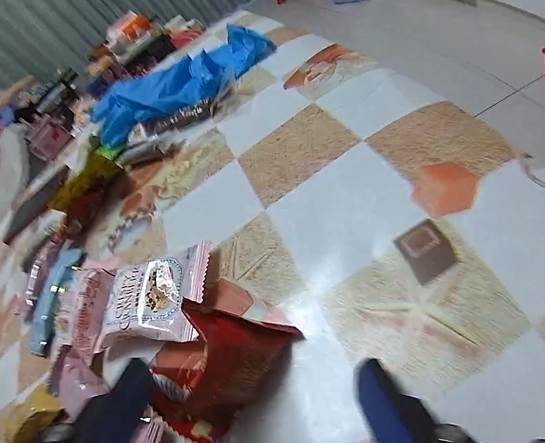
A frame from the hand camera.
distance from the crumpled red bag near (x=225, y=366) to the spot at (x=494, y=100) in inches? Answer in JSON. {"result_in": 43.5}
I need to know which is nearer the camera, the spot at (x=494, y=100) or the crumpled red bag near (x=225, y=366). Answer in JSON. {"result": "crumpled red bag near (x=225, y=366)"}
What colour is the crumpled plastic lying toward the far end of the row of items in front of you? Bright blue
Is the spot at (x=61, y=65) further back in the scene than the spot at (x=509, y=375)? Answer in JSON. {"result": true}
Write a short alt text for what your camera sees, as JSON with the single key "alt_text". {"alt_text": "Assorted wrappers and packets lying along one side of a tan and white checkered surface decorated with starfish and shells, with dark gripper tips at the bottom edge."}
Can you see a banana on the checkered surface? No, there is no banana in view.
